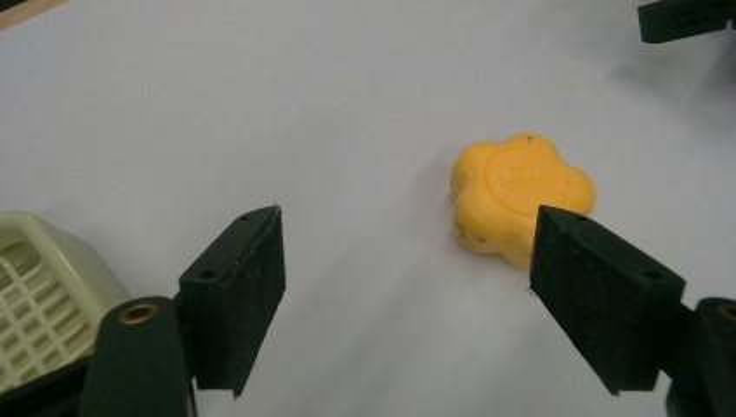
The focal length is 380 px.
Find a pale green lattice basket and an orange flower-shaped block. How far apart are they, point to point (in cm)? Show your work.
Pale green lattice basket: at (40, 294), depth ≈ 16.3 cm
Orange flower-shaped block: at (519, 193), depth ≈ 16.2 cm
Offset in the image plane ≈ 21.3 cm
Depth offset = 16.3 − 16.2 = 0.1 cm
Total distance = √(offset in the image plane² + depth offset²) = √(21.3² + 0.1²) = 21.3 cm
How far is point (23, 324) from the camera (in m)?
0.157
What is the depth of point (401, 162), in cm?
21.4
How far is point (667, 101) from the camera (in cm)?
23.2
